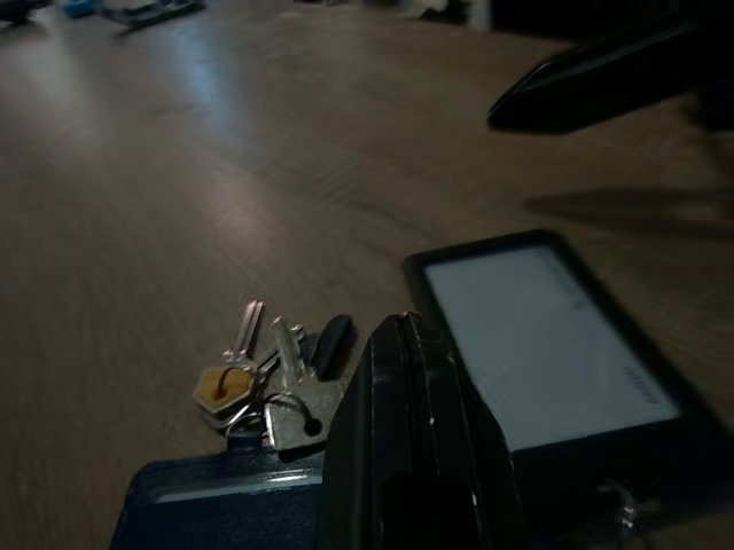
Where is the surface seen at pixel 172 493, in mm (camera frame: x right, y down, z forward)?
(-54, 60, 123)

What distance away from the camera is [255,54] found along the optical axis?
460mm

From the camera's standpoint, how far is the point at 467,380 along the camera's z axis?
79mm

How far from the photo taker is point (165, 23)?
2.059 feet

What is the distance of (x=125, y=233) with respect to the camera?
0.798 ft

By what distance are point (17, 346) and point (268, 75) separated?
311 mm

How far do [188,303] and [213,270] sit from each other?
0.070ft

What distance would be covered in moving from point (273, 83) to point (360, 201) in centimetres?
21.0

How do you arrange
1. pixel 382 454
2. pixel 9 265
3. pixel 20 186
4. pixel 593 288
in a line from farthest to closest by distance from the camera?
pixel 20 186 > pixel 9 265 > pixel 593 288 > pixel 382 454

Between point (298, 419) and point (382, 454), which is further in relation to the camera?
point (298, 419)

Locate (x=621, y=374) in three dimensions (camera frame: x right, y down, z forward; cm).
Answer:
(7.8, 3.1, 14.1)

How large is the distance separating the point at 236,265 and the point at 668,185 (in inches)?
8.13

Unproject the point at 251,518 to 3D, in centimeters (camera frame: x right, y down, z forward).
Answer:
(-3.0, 6.2, 11.3)

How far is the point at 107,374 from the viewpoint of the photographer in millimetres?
173

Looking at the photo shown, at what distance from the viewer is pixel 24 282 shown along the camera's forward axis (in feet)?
0.721

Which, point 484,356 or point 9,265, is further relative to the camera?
point 9,265

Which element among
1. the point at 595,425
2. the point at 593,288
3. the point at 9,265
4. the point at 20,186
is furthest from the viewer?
the point at 20,186

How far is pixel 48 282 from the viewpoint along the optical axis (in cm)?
21.8

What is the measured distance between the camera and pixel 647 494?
0.365ft

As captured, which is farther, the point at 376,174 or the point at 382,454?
the point at 376,174

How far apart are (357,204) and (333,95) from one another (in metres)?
0.152

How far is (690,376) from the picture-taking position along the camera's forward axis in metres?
0.143

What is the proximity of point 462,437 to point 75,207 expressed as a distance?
285mm
